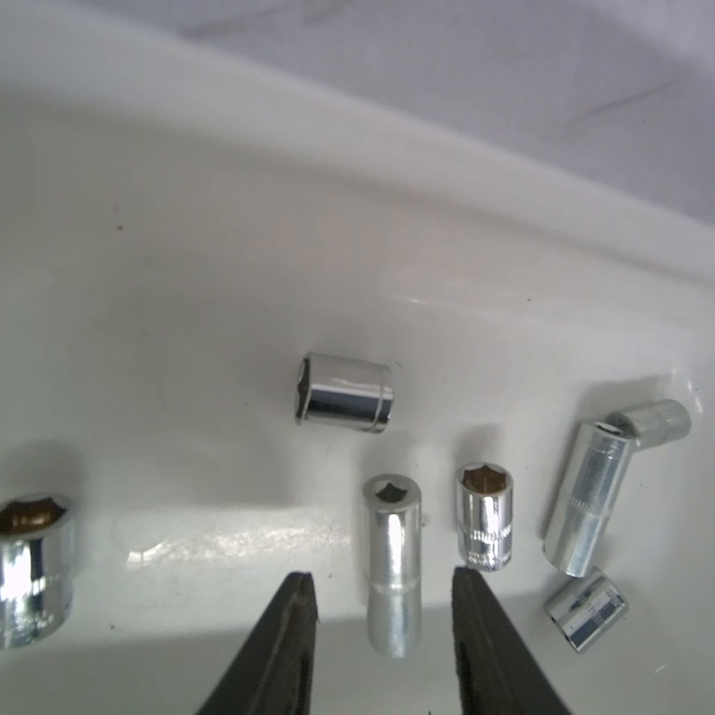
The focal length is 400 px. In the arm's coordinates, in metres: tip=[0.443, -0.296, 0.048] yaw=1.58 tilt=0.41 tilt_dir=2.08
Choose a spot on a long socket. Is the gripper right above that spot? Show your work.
Long socket: at (392, 543)
Going straight down, the gripper lands at: (341, 527)
Gap right in the picture ≈ 0.013 m
Gap up in the picture ≈ -0.005 m
Picture right, in the arm's axes = (cos(yaw), sin(yaw)) = (cos(1.58), sin(1.58)) = (-0.009, 1.000)
Picture up, in the arm's axes = (-sin(yaw), cos(yaw)) = (-1.000, -0.009)
Move = gap right × picture right + gap up × picture up = 0.013 × (-0.009, 1.000) + (-0.005) × (-1.000, -0.009) = (0.005, 0.013) m
New position = tip + move = (0.443, -0.296) + (0.005, 0.013) = (0.448, -0.283) m
Distance to move = √(0.005² + 0.013²) = 0.014 m
Lined up (within 0.02 m)? 0.014 < 0.02, so yes
